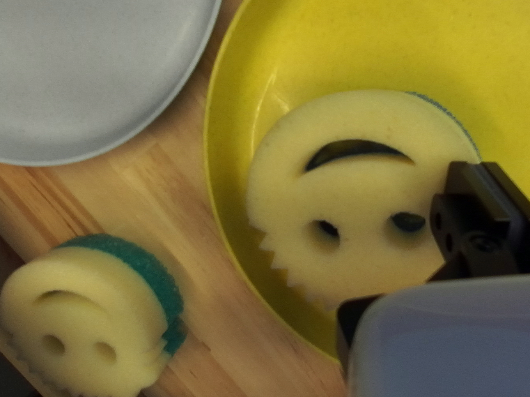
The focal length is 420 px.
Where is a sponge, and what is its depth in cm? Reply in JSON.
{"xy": [91, 307], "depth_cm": 23.3}
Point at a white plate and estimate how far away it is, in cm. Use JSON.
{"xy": [68, 51], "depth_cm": 22.5}
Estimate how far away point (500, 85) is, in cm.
18.9
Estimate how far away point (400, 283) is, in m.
0.179
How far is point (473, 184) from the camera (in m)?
0.134
